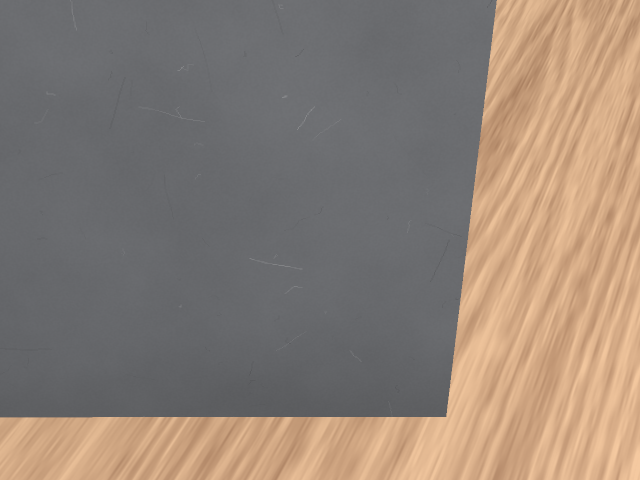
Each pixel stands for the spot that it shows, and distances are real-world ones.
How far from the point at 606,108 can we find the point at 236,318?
0.989ft

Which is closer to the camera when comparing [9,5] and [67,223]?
[9,5]

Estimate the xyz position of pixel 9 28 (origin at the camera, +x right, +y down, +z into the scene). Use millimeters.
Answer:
(-90, -61, 429)

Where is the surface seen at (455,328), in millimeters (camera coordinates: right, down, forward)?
(45, 30, 497)

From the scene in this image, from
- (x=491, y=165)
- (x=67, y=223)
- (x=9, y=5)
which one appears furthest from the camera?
(x=491, y=165)

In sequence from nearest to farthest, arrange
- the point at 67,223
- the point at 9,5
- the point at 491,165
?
the point at 9,5 < the point at 67,223 < the point at 491,165

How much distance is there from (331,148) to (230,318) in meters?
0.07

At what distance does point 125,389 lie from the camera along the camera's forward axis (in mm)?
503

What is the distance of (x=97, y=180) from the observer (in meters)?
0.46

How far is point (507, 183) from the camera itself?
657 mm

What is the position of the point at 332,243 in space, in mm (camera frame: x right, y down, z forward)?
(4, 1, 476)

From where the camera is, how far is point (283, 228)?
1.548ft

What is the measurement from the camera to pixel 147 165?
1.497ft

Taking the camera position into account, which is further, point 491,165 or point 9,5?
point 491,165

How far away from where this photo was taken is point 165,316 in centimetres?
48.7

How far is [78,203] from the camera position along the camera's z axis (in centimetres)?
46.2

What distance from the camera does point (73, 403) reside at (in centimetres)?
50.5

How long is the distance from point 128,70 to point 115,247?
6.3 centimetres

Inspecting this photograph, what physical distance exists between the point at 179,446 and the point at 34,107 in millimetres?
128

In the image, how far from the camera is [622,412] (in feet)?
1.72

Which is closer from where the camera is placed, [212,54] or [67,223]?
[212,54]

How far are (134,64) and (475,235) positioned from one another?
0.732 ft

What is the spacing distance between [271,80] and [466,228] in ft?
0.27
